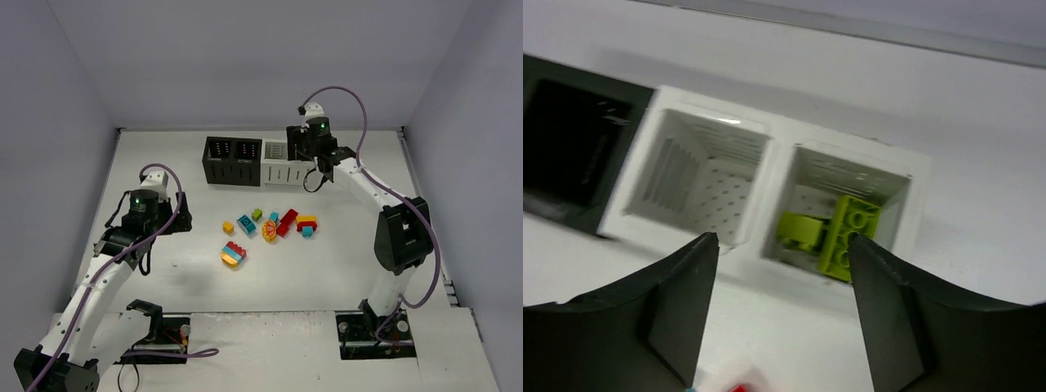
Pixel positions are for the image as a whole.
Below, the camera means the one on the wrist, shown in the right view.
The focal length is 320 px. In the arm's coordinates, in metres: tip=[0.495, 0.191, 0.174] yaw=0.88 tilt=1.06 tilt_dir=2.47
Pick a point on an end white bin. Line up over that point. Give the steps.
End white bin: at (918, 214)
Going straight down, the gripper lands at: (790, 249)
Error right in the picture ≈ 0.078 m
Error up in the picture ≈ 0.017 m
Picture right, in the arm's axes = (cos(yaw), sin(yaw)) = (cos(0.88), sin(0.88)) = (0.637, 0.771)
Picture up, in the arm's axes = (-sin(yaw), cos(yaw)) = (-0.771, 0.637)
Move = error right × picture right + error up × picture up = 0.078 × (0.637, 0.771) + 0.017 × (-0.771, 0.637) = (0.037, 0.071) m
New position = tip + move = (0.495, 0.191) + (0.037, 0.071) = (0.532, 0.262) m
Length of the move = √(0.037² + 0.071²) = 0.080 m
Already lined up (within 0.02 m)? 0.080 ≥ 0.02, so no
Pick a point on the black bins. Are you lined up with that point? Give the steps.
Black bins: at (564, 115)
Going straight down, the gripper lands at: (790, 249)
Error right in the picture ≈ -0.177 m
Error up in the picture ≈ 0.104 m
Picture right, in the arm's axes = (cos(yaw), sin(yaw)) = (cos(0.88), sin(0.88)) = (0.637, 0.771)
Picture up, in the arm's axes = (-sin(yaw), cos(yaw)) = (-0.771, 0.637)
Move = error right × picture right + error up × picture up = -0.177 × (0.637, 0.771) + 0.104 × (-0.771, 0.637) = (-0.193, -0.070) m
New position = tip + move = (0.495, 0.191) + (-0.193, -0.070) = (0.302, 0.121) m
Length of the move = √((-0.193)² + (-0.070)²) = 0.205 m
Lined up (within 0.02 m)? 0.205 ≥ 0.02, so no
